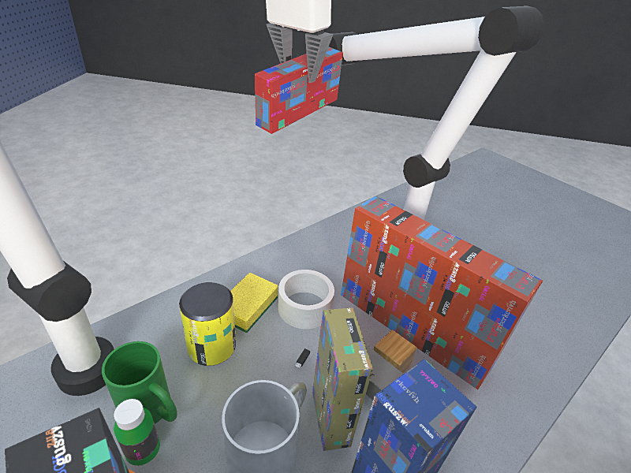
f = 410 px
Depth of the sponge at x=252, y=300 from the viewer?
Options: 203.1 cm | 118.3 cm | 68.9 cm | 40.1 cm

68.9 cm

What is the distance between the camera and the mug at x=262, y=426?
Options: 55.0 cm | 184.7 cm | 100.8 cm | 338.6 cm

55.0 cm

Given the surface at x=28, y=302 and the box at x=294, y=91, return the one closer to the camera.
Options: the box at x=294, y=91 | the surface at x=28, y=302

the surface at x=28, y=302

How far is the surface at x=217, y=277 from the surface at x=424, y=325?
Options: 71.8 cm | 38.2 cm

38.2 cm

